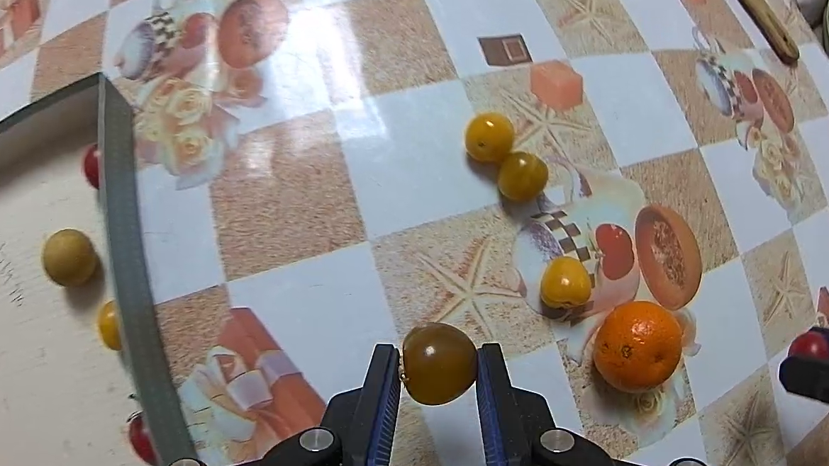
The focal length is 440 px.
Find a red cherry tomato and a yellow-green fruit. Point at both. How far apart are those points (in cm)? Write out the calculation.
Red cherry tomato: pixel (806, 347), depth ≈ 13.7 cm
Yellow-green fruit: pixel (440, 356), depth ≈ 11.2 cm
Gap in the image plane ≈ 16.1 cm
Depth gap = 13.7 - 11.2 = 2.5 cm
Straight-line distance = √(gap in the image plane² + depth gap²) = √(16.1² + 2.5²) = 16.3 cm
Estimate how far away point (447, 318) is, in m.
0.178
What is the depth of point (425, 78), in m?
0.201
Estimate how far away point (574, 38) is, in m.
0.219
